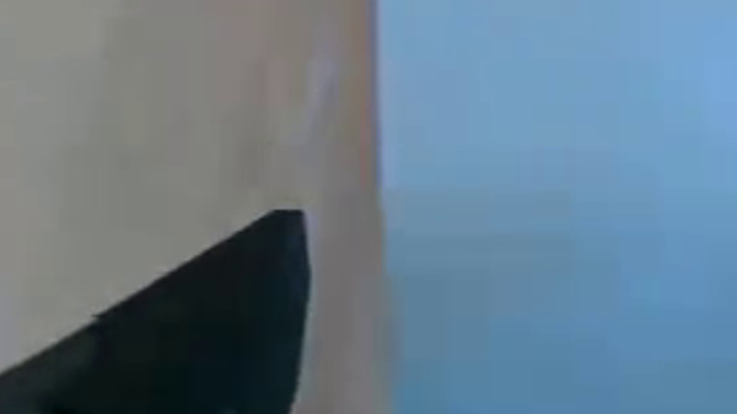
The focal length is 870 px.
- The flat lid near (x=568, y=33) vs the surface at (x=22, y=12): is the first one farther from the camera? Write 1 for yes and 0 for no.
- 0
- The surface at (x=283, y=76) vs the surface at (x=509, y=396): is the first one farther from the camera? Write 1 for yes and 0 for no.
- 1
- The surface at (x=447, y=393) vs the surface at (x=82, y=63): is the first one farther from the camera? Write 1 for yes and 0 for no.
- 0
- The surface at (x=246, y=103) vs the surface at (x=229, y=409): is the first one farther from the camera? Write 1 for yes and 0 for no.
- 1
- Taking depth into account, what's the distance between the flat lid near (x=568, y=33) and the surface at (x=447, y=393)? Answer in centimeters.
- 4.3cm
